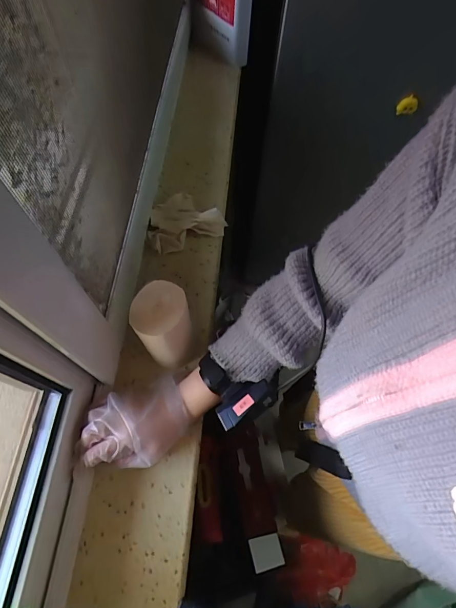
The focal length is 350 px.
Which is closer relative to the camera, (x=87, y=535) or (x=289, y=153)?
(x=87, y=535)

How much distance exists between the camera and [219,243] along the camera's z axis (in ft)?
1.919

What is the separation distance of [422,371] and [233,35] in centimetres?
86.3

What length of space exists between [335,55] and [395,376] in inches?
37.91

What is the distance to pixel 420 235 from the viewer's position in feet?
0.862

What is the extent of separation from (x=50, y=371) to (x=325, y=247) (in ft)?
0.961

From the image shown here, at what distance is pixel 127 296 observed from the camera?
70.1 cm

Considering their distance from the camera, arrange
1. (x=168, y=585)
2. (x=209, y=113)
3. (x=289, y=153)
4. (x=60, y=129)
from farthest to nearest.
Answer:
(x=289, y=153) > (x=209, y=113) > (x=168, y=585) > (x=60, y=129)

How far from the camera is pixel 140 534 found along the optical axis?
41.0 cm

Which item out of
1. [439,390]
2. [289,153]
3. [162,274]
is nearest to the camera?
[439,390]

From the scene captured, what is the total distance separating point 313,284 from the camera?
0.368 m

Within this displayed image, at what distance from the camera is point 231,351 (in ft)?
1.345

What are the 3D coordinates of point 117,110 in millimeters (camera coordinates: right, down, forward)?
(-292, -509, 925)

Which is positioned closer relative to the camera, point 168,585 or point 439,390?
point 439,390

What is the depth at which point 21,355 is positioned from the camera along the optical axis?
0.932 ft

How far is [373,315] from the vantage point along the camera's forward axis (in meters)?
0.296

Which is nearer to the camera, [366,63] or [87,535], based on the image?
[87,535]

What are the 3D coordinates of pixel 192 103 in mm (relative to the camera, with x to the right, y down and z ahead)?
(-86, -490, 858)

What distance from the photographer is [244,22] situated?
772mm

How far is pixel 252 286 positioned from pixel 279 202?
317mm

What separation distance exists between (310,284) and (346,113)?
96.5 cm

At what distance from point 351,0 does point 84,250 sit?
3.153ft

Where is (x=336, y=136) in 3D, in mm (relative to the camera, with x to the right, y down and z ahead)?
(355, -547, 1146)
